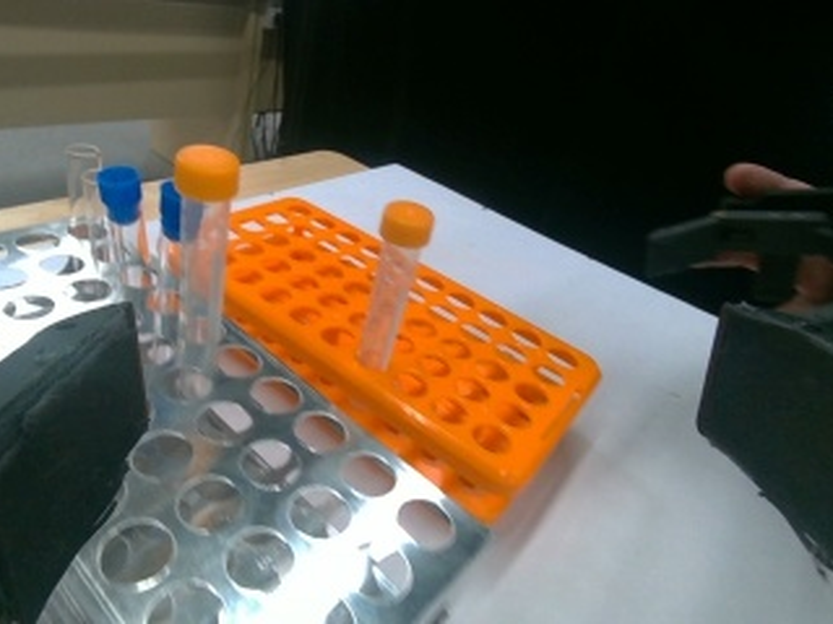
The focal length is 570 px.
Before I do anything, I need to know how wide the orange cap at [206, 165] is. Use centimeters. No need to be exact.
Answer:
2 centimetres
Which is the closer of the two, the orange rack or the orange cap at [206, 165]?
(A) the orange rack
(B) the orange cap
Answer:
B
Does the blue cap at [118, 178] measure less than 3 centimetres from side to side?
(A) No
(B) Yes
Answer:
B
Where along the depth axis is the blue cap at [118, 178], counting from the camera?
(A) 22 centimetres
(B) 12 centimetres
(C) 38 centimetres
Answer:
A
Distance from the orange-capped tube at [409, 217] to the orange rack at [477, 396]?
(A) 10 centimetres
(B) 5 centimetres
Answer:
A
